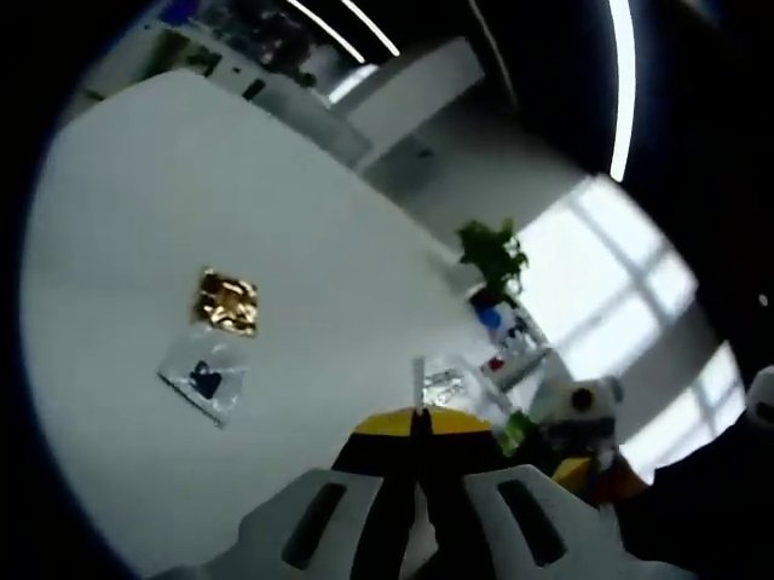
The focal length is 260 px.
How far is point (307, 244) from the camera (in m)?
0.356
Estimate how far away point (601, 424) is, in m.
0.186
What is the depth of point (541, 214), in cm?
222.4
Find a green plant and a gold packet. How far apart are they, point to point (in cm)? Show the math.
Green plant: at (492, 250), depth ≈ 103.9 cm
Gold packet: at (226, 301), depth ≈ 18.4 cm
Offset in the image plane ≈ 54.2 cm
Depth offset = 103.9 - 18.4 = 85.5 cm
Total distance = √(offset in the image plane² + depth offset²) = √(54.2² + 85.5²) = 101.2 cm
